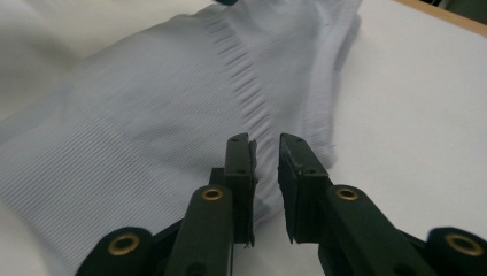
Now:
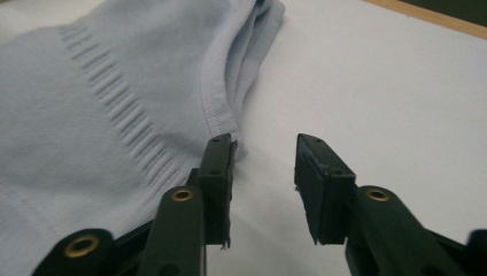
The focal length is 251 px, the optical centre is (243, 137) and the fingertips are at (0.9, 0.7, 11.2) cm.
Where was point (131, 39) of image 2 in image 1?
[263, 42]
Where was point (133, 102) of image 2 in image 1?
[261, 104]
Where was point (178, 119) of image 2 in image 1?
[286, 127]
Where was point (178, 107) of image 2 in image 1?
[290, 115]
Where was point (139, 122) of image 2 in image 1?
[262, 123]
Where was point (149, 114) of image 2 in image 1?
[270, 118]
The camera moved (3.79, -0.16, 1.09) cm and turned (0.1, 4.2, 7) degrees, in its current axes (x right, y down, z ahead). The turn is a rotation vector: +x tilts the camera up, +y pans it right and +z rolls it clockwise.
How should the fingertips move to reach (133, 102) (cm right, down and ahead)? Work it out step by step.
Match in image 1: (261, 104)
Lens distortion: small
Corrected for the turn = (261, 104) rotated by (-0.1, -4.2, -7) degrees = (238, 104)
Disparity in x = 238 - 133 = 105 px
Pixels from centre = 238 - 243 = -5 px
Depth = (focal length · move right - pixels from centre · move ahead) / disparity = (251 · 3.79 - (-5) · 1.09) / 105 = (951.29 - (-5.45)) / 105 = 956.74 / 105 = 9.1 cm
Right of the camera = (x - centre x) · depth / focal length = (133 - 243) · 9.1 / 251 = -4.0 cm
Down from the camera = (y - centre y) · depth / focal length = (102 - 137) · 9.1 / 251 = -1.3 cm
From the fingertips = (right, down, depth) - fingertips = (-4.0, -1.3, 9.1) - (0.9, 0.7, 11.2) = (-4.9, -2.0, -2.1) cm
Between the fingers? no
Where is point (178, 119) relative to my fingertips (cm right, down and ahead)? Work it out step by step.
Match in image 1: (286, 127)
Lens distortion: small
Corrected for the turn = (286, 127) rotated by (-0.1, -4.2, -7) degrees = (266, 124)
Disparity in x = 266 - 178 = 88 px
Pixels from centre = 266 - 243 = 23 px
Depth = (focal length · move right - pixels from centre · move ahead) / disparity = (251 · 3.79 - 23 · 1.09) / 88 = (951.29 - 25.07) / 88 = 926.22 / 88 = 10.5 cm
Right of the camera = (x - centre x) · depth / focal length = (178 - 243) · 10.5 / 251 = -2.7 cm
Down from the camera = (y - centre y) · depth / focal length = (119 - 137) · 10.5 / 251 = -0.8 cm
From the fingertips = (right, down, depth) - fingertips = (-2.7, -0.8, 10.5) - (0.9, 0.7, 11.2) = (-3.6, -1.5, -0.7) cm
Between the fingers? maybe
